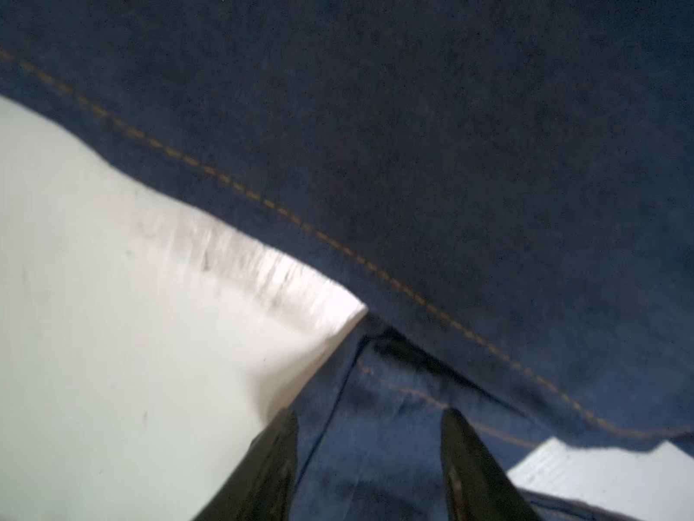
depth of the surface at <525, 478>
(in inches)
roughly 5.7 inches

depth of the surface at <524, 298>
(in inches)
roughly 3.4 inches

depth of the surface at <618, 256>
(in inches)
roughly 3.0 inches

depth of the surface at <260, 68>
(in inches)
roughly 3.1 inches

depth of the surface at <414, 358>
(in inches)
roughly 4.3 inches

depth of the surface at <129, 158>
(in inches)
roughly 3.6 inches

